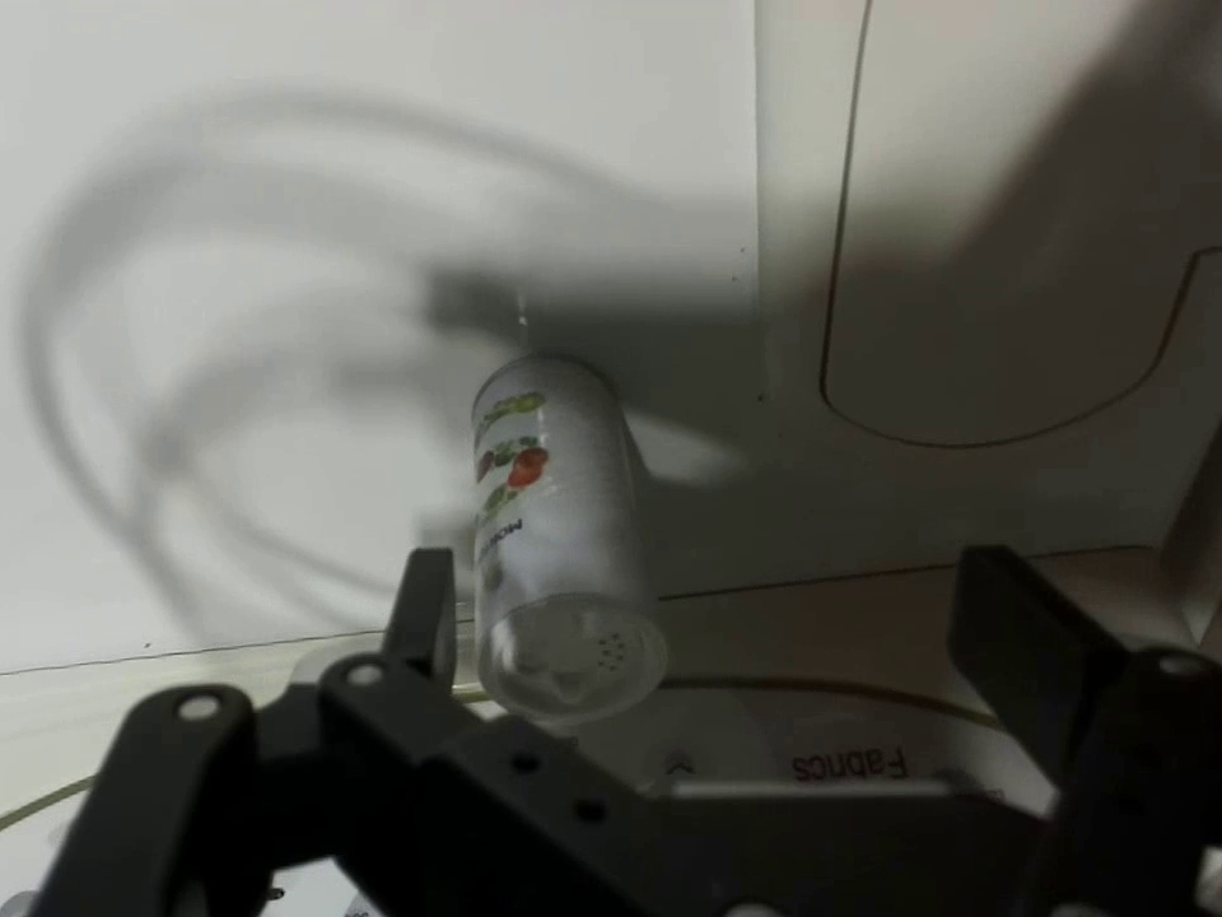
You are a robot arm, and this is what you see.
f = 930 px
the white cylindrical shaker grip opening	0.038 metres
